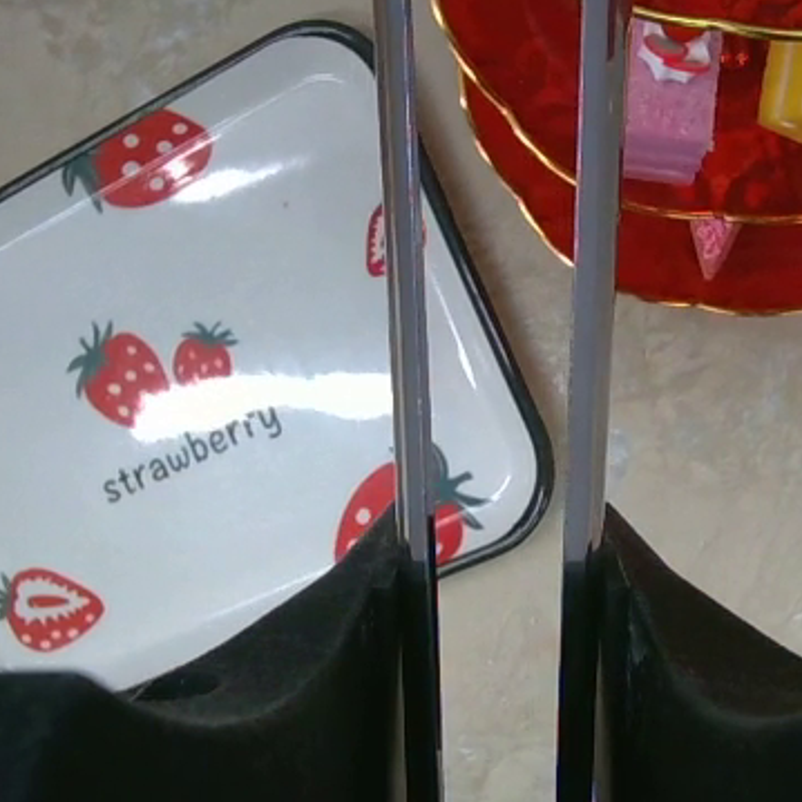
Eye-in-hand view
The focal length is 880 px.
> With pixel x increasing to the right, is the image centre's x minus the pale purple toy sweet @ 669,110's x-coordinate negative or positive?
negative
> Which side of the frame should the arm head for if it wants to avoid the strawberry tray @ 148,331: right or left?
right
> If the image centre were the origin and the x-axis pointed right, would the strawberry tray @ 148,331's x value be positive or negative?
negative
